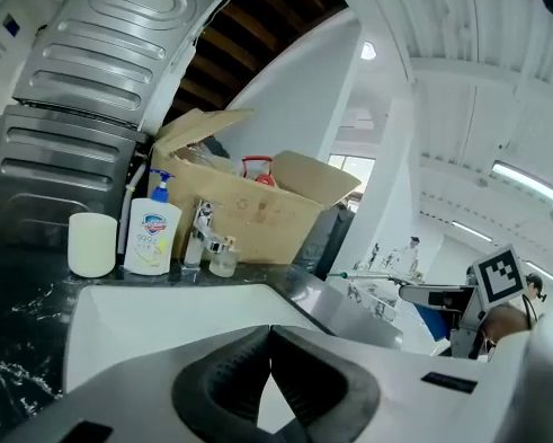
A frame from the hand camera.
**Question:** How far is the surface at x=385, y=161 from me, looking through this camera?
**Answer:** Close to 152.0 cm.

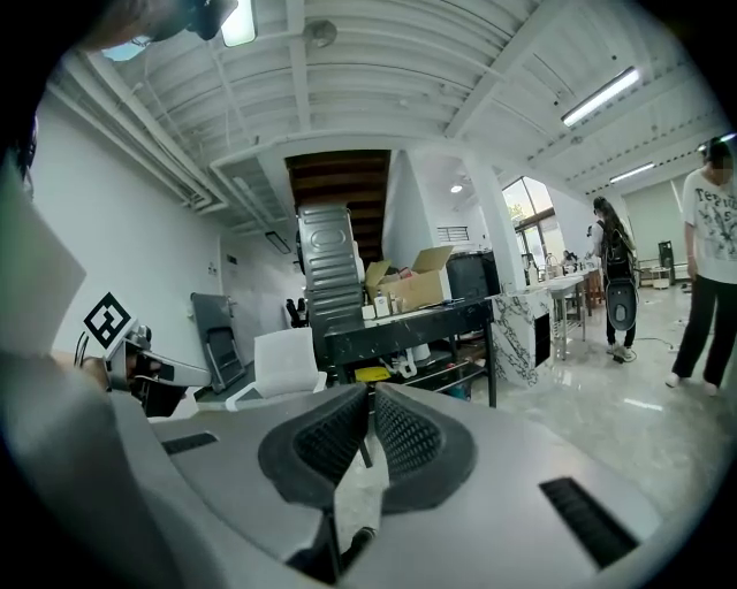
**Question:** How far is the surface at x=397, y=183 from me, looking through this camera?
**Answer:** Close to 219.7 cm.

